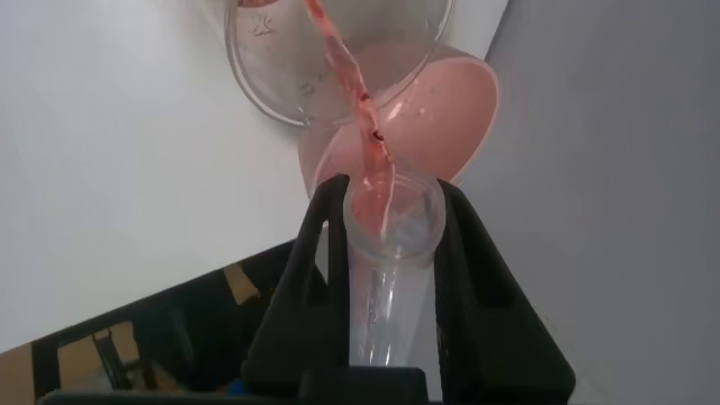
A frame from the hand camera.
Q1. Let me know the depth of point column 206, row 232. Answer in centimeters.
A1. 31.5

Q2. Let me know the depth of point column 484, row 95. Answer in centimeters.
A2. 25.4

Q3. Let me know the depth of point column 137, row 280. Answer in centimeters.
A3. 31.5

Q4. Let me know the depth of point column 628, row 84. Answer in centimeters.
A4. 24.0

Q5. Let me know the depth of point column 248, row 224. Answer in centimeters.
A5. 33.7

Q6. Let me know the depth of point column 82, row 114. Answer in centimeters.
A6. 19.2

